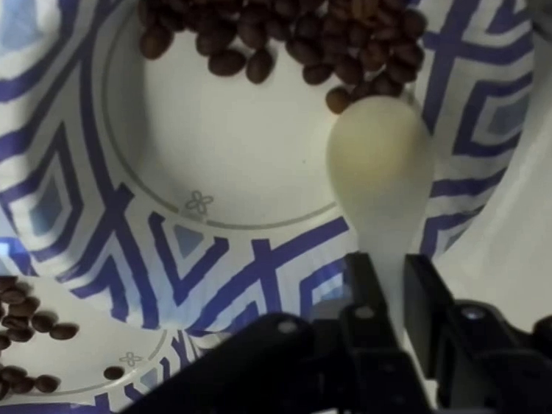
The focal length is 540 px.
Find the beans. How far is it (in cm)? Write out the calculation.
Pixel: (339, 40)
Opposite edges: (138, 41), (418, 41)
Span in pixels = 418 - 138 = 280 px
Actual span ≈ 7.8 cm
Depth = focal length × actual span / span in pixels = 540 × 7.8 / 280 = 15.0 cm
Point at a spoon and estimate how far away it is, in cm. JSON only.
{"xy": [381, 180], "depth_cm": 17.1}
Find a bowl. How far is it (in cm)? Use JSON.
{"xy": [225, 139], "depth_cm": 17.8}
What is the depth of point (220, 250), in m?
0.179
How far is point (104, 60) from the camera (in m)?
0.142
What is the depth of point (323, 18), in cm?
15.0
